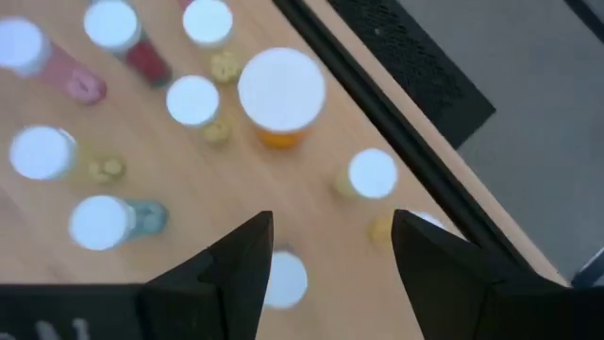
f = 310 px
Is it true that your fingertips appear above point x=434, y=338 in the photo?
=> Yes.
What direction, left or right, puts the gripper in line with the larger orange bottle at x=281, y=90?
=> Left, no doubt.
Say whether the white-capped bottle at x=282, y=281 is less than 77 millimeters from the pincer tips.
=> Yes.
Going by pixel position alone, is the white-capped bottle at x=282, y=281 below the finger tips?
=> Yes.
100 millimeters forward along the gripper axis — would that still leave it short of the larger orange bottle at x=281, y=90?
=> No.
